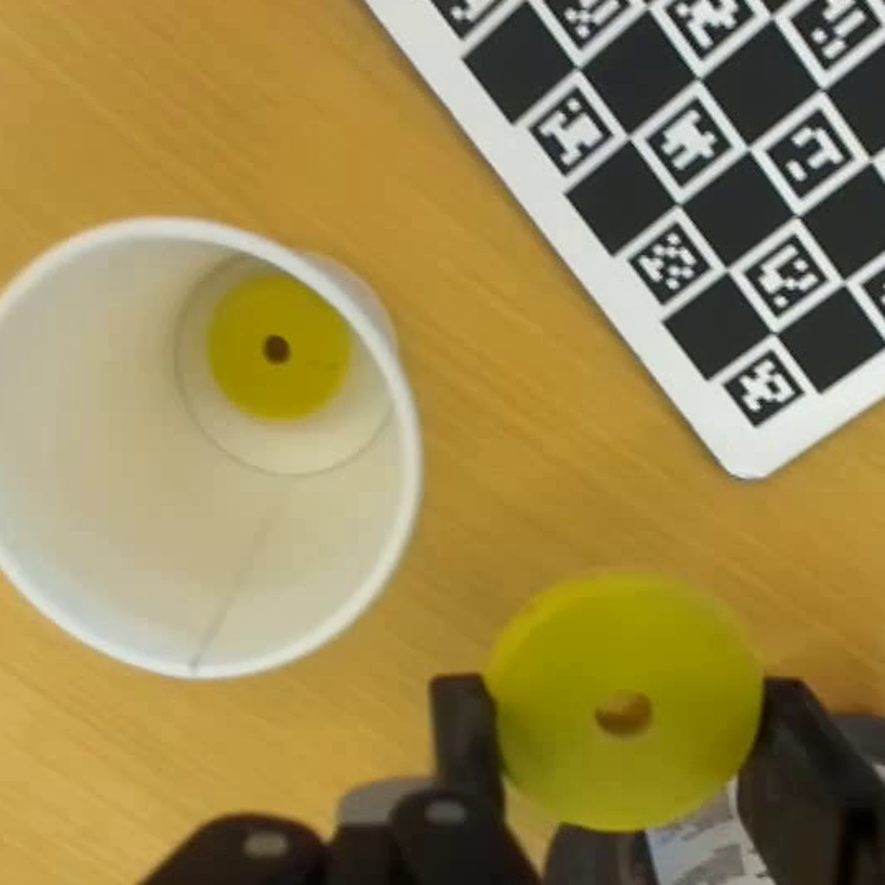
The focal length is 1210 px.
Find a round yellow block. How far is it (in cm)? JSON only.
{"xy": [620, 668], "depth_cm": 16.1}
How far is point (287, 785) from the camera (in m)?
0.380
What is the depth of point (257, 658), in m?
0.243
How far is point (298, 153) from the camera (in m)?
0.306
